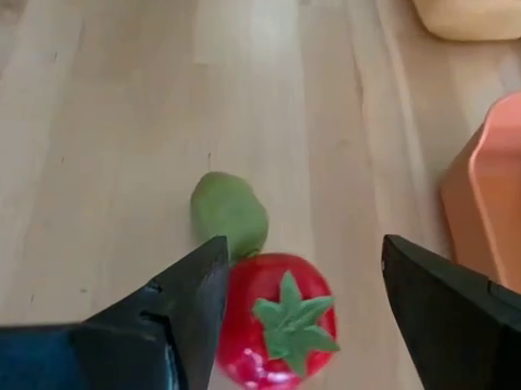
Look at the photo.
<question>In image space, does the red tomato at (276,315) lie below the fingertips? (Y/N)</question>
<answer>Y.</answer>
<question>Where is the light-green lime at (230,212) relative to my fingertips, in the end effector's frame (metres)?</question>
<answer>Move the gripper 0.034 m to the left, 0.026 m down and 0.094 m forward.</answer>
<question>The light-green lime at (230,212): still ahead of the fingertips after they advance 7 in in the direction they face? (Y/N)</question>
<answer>N</answer>
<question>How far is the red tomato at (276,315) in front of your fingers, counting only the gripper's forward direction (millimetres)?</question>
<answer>Estimated 35 mm.</answer>
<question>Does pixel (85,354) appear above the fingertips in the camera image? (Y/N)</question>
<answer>N.</answer>
